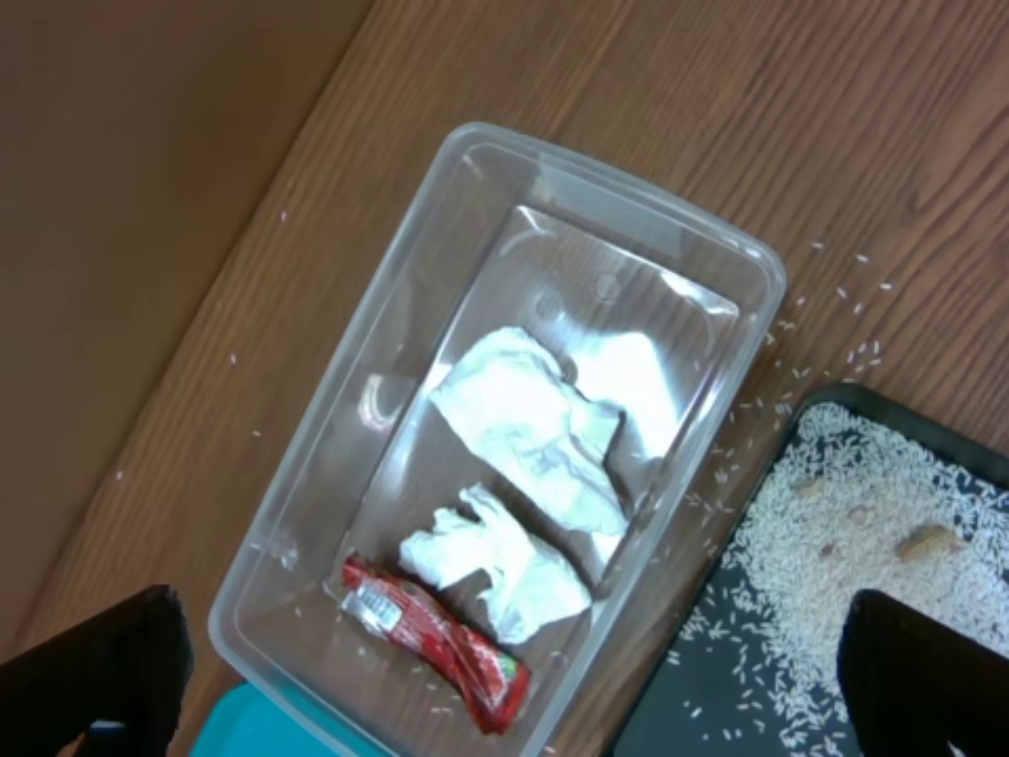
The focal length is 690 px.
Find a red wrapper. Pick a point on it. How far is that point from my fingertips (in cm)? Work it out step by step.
Where the fingertips would meet: at (509, 626), depth ≈ 9.5 cm
Red wrapper: at (387, 602), depth ≈ 41.6 cm
Ahead = object depth − fingertip depth = 41.6 − 9.5 = 32.1 cm
Right of the fingertips ≈ -7.5 cm
Down from the fingertips ≈ 10.4 cm
Distance = √(ahead² + right² + down²) = √(32.1² + (-7.5)² + 10.4²) = 34.6 cm
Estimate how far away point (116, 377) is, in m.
0.473
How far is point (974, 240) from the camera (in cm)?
37.1
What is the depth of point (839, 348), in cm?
38.5
